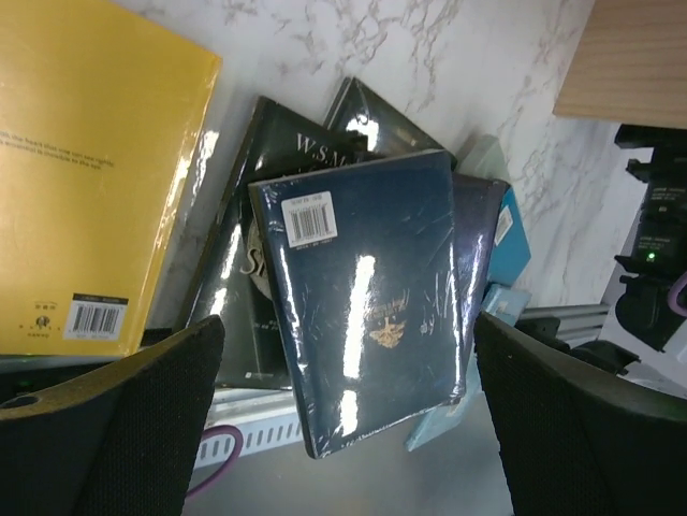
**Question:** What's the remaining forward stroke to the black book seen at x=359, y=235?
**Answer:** 4.9 in.

